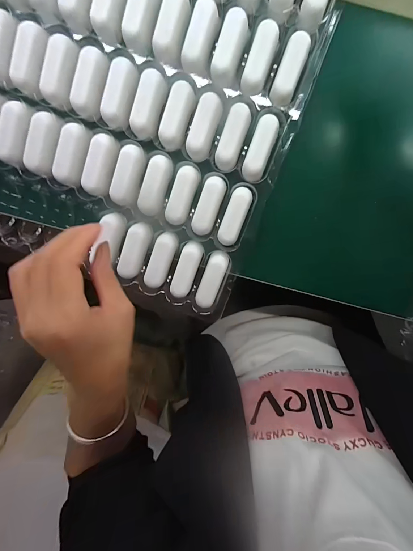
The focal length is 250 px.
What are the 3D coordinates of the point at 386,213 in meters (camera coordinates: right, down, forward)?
(0.260, -0.091, 0.343)

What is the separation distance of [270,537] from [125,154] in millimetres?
318

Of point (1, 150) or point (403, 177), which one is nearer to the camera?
point (1, 150)

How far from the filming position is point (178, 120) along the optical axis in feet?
0.781

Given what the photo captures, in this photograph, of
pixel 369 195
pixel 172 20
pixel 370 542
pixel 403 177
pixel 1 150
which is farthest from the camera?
pixel 369 195

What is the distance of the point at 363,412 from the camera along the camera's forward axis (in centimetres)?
23.3

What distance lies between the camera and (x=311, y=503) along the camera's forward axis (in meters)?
0.176

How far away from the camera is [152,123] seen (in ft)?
0.794

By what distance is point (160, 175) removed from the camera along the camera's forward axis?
257mm

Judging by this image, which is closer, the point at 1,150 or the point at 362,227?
the point at 1,150

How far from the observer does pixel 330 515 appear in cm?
16.7

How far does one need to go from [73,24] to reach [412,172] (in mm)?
420

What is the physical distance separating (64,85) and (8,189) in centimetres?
13.1

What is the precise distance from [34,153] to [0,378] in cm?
73.3

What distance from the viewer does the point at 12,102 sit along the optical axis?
24.6 centimetres

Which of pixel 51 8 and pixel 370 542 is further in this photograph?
pixel 51 8

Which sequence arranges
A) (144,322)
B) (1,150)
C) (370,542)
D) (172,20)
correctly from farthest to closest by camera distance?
(144,322), (1,150), (172,20), (370,542)

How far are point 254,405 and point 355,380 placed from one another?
10.4 centimetres

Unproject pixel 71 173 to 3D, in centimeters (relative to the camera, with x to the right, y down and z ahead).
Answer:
(-13.9, -10.7, 25.9)

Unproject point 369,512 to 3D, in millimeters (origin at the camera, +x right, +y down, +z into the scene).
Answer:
(98, 140, 162)

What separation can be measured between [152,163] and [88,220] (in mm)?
105

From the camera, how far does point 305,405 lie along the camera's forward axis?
0.821 ft

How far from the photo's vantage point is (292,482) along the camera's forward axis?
19.1cm
